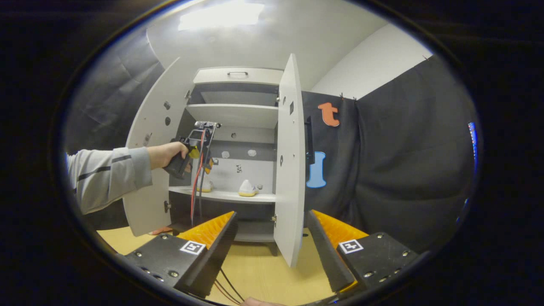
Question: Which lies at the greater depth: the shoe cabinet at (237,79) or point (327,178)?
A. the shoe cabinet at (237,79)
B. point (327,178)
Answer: B

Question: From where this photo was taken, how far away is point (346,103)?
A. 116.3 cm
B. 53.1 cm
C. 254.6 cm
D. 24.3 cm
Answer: A

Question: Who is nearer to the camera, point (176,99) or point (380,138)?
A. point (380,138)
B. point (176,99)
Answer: B

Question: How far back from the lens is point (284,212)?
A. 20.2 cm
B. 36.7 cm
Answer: B

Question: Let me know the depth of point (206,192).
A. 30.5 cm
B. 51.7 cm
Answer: B

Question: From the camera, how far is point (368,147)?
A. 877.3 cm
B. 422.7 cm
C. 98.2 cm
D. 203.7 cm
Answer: C

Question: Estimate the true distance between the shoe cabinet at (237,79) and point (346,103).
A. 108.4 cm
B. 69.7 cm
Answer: A

